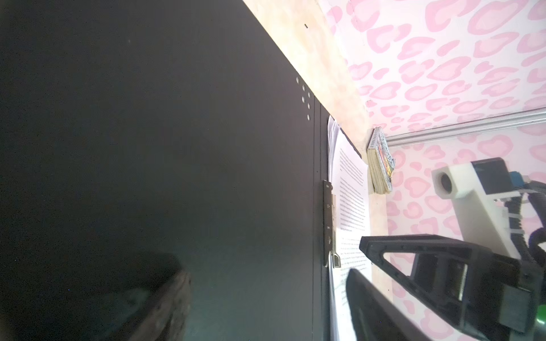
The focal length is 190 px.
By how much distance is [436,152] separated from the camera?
0.70 metres

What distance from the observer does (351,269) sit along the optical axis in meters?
0.09

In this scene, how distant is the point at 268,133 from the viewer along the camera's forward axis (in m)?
0.17

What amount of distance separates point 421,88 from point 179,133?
659mm

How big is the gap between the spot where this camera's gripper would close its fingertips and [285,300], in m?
0.09

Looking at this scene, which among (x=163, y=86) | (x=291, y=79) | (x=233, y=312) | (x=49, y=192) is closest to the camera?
(x=49, y=192)

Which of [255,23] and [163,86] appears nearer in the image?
[163,86]

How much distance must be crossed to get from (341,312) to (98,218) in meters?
0.30

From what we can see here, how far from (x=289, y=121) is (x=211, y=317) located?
16.5 centimetres

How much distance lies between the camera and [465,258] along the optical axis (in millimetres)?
161

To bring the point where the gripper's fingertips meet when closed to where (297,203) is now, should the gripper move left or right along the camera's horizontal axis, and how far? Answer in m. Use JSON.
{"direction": "right", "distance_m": 0.033}

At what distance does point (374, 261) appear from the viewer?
193 mm

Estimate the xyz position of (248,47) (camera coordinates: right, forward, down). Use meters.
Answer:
(-0.015, 0.160, -0.097)

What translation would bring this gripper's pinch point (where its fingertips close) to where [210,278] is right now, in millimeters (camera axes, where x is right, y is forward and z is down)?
(-32, 17, 8)

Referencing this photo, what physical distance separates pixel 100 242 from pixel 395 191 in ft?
2.88

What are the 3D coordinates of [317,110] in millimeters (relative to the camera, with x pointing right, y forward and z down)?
(70, 265, -78)

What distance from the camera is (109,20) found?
0.09 meters

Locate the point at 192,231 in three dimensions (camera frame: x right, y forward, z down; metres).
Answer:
(-0.041, 0.106, 0.031)

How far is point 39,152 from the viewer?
65 mm

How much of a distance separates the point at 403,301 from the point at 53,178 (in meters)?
0.90

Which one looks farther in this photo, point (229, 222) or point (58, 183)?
point (229, 222)

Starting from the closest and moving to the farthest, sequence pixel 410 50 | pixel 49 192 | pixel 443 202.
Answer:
pixel 49 192 → pixel 410 50 → pixel 443 202

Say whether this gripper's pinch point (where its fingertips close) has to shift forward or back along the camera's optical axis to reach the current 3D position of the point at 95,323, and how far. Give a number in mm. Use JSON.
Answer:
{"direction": "back", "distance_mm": 22}

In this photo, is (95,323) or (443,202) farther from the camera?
(443,202)

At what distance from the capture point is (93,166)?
0.248 ft

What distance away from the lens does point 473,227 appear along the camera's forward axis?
0.19 m

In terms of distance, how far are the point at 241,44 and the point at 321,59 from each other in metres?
0.19
